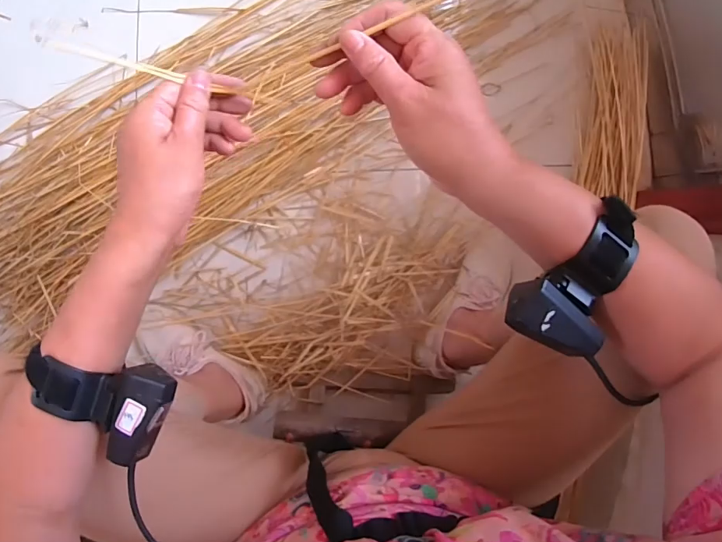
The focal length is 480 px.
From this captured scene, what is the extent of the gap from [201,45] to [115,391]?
0.570m

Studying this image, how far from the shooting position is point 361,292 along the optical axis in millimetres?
668

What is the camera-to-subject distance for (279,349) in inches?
27.56

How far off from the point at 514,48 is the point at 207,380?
700 mm

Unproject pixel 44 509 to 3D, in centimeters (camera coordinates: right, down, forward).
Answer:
(-18.9, 16.6, 23.4)

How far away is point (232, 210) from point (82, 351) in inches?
16.98

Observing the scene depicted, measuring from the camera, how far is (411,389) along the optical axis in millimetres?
731

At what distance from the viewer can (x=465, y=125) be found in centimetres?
24.7

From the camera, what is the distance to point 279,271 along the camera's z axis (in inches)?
27.77

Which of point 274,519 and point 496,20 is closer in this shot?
point 274,519

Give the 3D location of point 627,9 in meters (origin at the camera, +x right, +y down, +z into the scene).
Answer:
(0.540, -0.447, 0.708)

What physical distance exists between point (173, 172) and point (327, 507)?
0.285m

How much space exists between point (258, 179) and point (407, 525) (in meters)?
0.490

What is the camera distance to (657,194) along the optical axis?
770mm

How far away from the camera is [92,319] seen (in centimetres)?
25.5

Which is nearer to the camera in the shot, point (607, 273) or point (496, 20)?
point (607, 273)

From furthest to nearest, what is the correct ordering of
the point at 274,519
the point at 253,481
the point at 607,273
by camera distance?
1. the point at 253,481
2. the point at 274,519
3. the point at 607,273

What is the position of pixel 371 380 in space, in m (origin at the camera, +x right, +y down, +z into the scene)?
(0.020, 0.166, 0.716)

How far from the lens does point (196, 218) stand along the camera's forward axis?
0.659 meters

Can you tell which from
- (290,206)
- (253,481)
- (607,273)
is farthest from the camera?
(290,206)

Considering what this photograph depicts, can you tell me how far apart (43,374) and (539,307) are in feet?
0.991

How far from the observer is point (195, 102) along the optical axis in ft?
0.909

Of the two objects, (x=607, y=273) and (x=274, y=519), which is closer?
(x=607, y=273)
